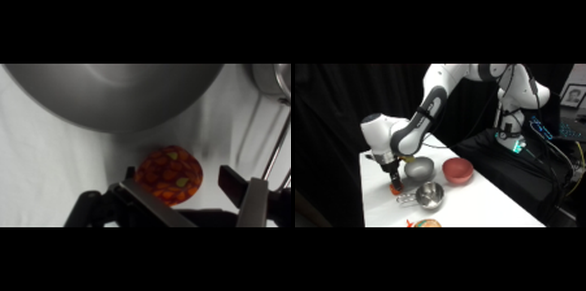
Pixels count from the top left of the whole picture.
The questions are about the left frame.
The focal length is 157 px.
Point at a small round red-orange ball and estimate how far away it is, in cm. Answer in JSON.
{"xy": [169, 176], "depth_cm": 15.3}
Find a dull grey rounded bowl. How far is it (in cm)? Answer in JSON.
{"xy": [117, 94], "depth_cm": 16.5}
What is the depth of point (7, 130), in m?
0.183
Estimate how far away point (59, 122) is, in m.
0.182
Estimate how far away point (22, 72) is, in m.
0.118
